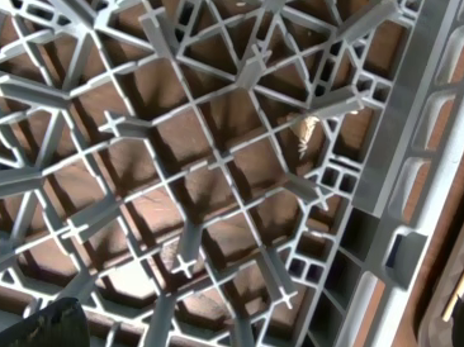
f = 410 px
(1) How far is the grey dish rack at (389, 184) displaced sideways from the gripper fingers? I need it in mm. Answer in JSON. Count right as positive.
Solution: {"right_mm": 75}
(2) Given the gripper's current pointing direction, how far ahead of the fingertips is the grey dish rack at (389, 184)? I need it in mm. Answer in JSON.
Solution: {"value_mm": 153}
